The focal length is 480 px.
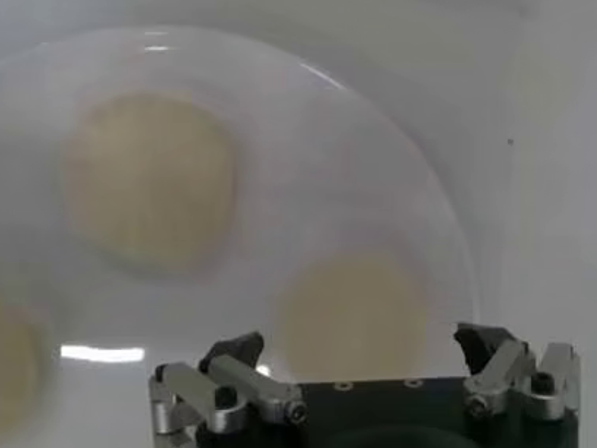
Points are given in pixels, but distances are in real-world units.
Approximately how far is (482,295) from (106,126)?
0.235 metres

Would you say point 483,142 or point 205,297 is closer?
point 205,297

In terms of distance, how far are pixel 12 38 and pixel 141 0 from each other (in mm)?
67

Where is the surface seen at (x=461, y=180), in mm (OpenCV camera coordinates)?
(105, -28, 303)

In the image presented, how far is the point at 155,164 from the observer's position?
25.2 cm

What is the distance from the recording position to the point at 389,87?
11.67 inches

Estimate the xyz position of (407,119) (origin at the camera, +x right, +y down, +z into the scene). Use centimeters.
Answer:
(6.8, -6.5, 29.7)

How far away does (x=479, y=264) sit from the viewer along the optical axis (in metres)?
0.299

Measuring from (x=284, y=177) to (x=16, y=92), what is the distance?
133 mm

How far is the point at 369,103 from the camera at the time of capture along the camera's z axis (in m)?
0.272

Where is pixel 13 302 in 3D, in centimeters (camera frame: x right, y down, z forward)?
(-13.5, 3.7, 23.9)

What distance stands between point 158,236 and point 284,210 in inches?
2.64

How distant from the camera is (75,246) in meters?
0.246

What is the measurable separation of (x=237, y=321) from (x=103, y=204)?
0.298 feet

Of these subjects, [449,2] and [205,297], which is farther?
[449,2]

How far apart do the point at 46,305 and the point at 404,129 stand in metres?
0.219

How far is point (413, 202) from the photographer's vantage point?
10.98 inches

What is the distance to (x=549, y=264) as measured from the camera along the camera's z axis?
0.314m

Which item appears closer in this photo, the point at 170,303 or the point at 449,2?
the point at 170,303

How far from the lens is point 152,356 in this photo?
0.253 meters

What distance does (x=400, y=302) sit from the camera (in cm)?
27.8
